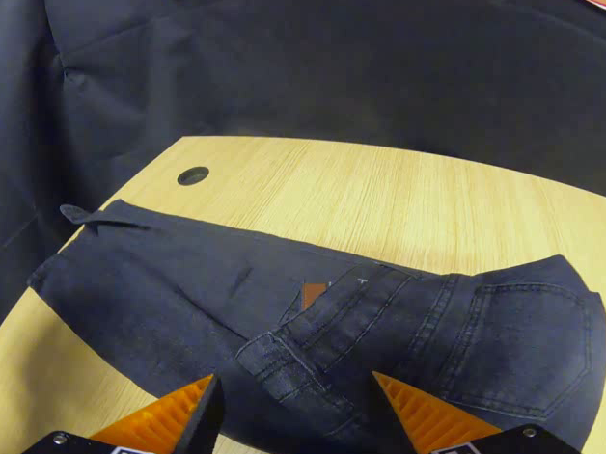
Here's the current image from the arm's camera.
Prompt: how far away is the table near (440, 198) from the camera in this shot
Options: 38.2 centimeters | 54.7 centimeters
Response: 38.2 centimeters

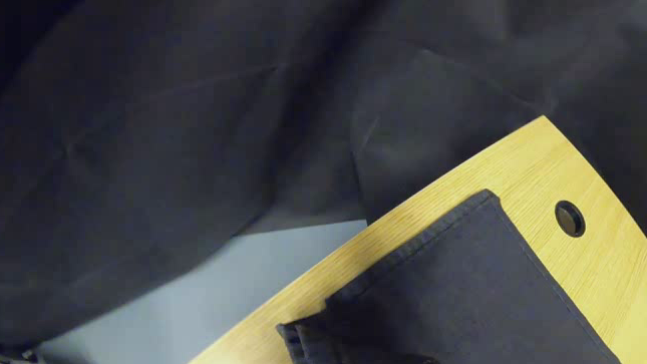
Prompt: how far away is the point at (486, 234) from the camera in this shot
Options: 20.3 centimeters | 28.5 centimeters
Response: 28.5 centimeters

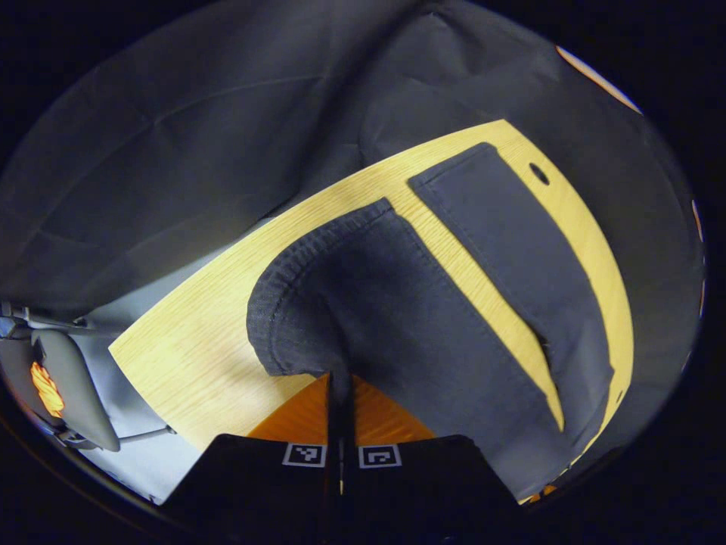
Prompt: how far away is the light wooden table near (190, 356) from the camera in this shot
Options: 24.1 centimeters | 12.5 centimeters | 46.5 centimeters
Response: 12.5 centimeters

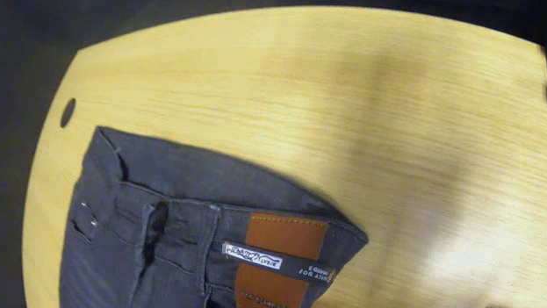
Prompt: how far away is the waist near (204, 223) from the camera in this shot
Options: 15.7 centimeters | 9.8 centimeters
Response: 15.7 centimeters

